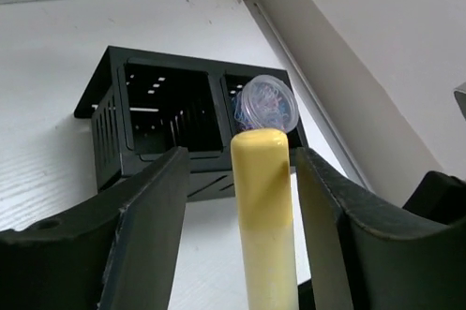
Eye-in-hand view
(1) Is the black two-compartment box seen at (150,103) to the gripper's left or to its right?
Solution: Left
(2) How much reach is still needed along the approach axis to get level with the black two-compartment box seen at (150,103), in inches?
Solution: Approximately 6.1 in
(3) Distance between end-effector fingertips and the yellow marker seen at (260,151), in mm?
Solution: Approximately 8 mm
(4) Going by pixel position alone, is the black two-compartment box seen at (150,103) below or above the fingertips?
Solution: Above
